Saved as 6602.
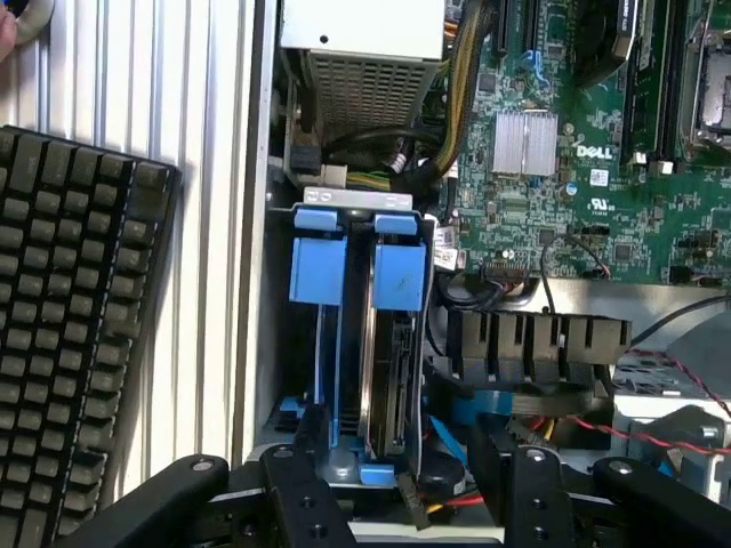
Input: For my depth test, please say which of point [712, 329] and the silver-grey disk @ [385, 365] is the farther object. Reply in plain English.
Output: Point [712, 329], it's more distant.
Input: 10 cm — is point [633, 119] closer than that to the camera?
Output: no
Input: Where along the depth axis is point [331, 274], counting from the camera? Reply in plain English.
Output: Estimated at 18.5 cm.
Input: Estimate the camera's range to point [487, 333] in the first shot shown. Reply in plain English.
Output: I'd estimate 25.4 cm.
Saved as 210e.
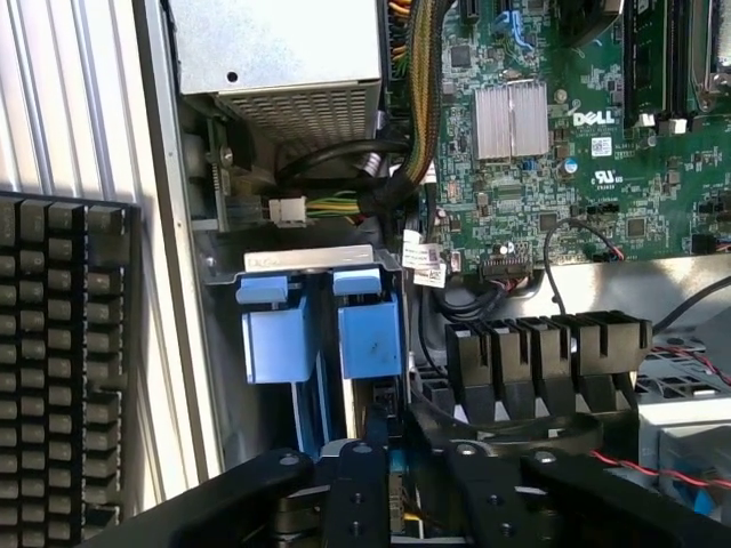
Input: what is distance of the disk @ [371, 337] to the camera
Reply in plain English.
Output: 16.0 cm.
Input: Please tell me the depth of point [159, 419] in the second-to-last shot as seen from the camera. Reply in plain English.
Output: 34.9 cm, roughly.
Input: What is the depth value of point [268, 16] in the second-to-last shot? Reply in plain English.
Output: It's 16.6 cm away.
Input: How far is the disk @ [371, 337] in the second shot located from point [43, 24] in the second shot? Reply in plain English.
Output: roughly 31.6 cm
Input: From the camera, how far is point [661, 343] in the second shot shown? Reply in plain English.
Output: The depth is 31.5 cm.
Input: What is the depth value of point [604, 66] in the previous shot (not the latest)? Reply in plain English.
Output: The depth is 26.8 cm.
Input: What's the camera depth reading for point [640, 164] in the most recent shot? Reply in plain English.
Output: 28.8 cm or so.
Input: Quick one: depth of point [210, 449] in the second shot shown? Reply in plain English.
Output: Depth: 15.0 cm.
